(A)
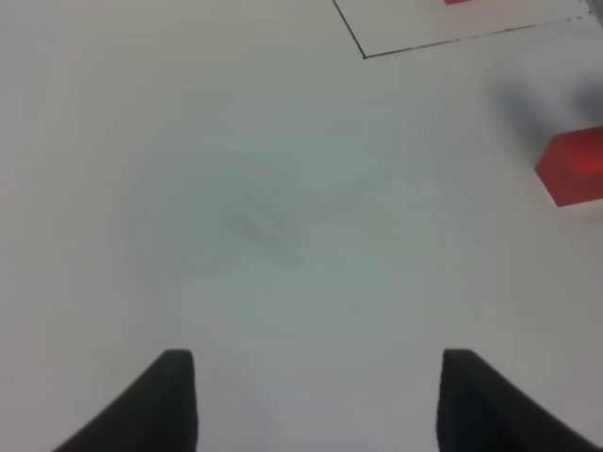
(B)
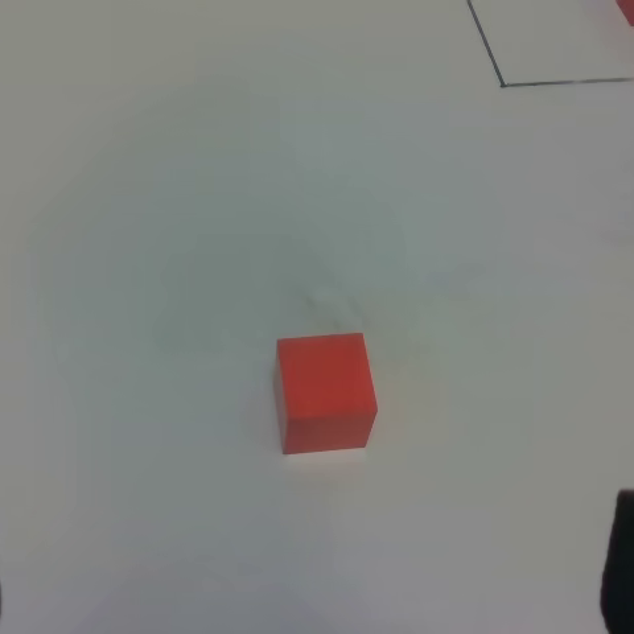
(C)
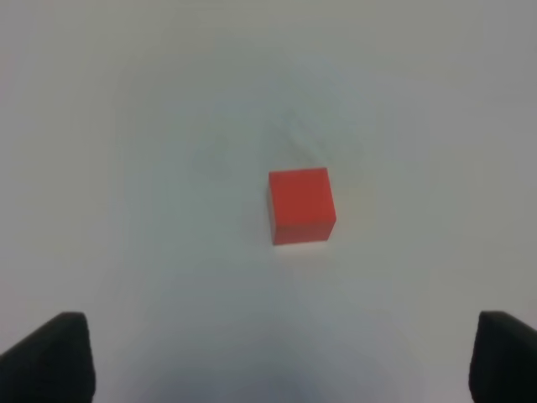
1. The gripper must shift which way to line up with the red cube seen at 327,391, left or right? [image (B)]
Right.
